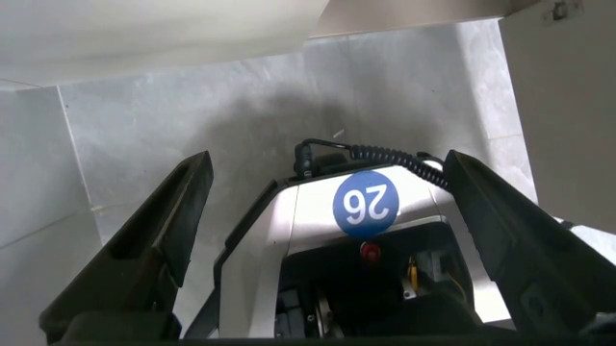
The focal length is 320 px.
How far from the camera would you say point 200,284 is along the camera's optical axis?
2.229ft

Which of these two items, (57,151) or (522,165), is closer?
(57,151)

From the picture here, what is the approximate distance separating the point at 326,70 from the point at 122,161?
43.6 centimetres

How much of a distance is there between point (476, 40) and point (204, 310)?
0.760 meters

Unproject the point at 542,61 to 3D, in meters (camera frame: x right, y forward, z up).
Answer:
(0.399, 0.522, 0.197)

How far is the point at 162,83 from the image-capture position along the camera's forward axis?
57.9 centimetres

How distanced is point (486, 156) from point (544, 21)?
12.91 inches

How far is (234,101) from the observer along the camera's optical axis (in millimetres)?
612

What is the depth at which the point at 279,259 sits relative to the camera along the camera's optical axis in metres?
0.446

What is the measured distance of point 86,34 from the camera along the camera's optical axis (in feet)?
0.939

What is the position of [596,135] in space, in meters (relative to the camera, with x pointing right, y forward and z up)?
(0.455, 0.485, 0.065)

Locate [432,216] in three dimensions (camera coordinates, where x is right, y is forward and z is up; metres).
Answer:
(0.187, 0.463, -0.058)

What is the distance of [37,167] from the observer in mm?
474

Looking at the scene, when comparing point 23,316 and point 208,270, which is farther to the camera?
point 208,270

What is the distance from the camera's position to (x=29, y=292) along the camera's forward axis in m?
0.419

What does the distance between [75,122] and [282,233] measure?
0.445 metres

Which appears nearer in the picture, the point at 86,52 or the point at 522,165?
the point at 86,52

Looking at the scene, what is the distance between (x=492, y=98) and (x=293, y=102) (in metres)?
0.466

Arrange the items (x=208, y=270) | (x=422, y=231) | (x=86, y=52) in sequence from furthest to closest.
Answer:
(x=208, y=270), (x=422, y=231), (x=86, y=52)

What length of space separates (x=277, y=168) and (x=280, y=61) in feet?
0.706

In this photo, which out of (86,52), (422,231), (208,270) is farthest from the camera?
(208,270)

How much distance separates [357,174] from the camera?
1.404 feet

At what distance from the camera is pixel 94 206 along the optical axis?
599 mm
